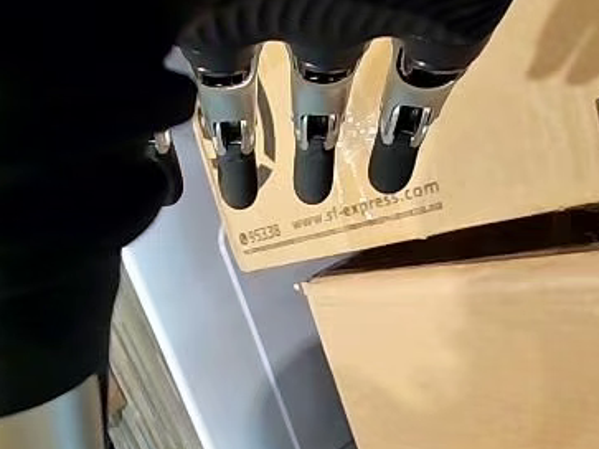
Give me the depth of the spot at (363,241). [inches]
11.8
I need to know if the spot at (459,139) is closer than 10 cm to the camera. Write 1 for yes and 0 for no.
0
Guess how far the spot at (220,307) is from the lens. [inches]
15.9
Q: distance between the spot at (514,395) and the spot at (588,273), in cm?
8.9
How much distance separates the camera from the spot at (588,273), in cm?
24.8
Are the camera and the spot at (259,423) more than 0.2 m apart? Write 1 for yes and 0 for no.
1
